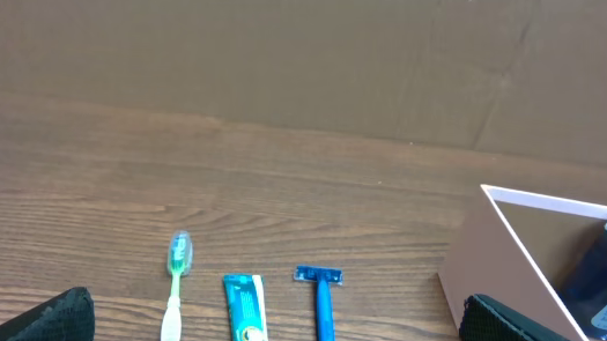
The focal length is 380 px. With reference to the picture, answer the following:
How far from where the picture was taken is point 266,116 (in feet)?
1.991

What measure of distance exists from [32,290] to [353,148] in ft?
1.454

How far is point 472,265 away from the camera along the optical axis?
0.968ft

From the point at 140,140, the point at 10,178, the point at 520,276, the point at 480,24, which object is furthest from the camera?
the point at 480,24

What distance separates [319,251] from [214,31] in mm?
354

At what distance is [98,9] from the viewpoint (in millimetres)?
505

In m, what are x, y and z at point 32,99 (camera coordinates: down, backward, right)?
(-0.108, -0.549, -0.416)

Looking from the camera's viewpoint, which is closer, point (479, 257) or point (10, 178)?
point (479, 257)

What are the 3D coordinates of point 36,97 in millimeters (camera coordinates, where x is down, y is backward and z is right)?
(-113, -556, -414)

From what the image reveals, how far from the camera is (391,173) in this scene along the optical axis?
53.6cm

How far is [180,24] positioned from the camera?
1.719 feet

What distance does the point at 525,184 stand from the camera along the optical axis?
0.578 metres

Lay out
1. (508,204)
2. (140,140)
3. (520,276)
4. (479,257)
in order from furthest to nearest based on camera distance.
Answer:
1. (140,140)
2. (508,204)
3. (479,257)
4. (520,276)

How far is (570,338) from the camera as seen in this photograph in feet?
0.625

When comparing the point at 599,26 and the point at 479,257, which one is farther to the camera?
the point at 599,26

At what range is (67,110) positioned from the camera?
1.769ft

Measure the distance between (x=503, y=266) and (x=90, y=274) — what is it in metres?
0.307

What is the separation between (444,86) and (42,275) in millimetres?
576

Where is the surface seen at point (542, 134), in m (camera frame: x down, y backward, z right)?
(-0.061, -0.661, 0.407)

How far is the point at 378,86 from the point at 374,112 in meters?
0.044

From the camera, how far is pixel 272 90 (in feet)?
1.921

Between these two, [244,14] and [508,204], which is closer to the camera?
[508,204]
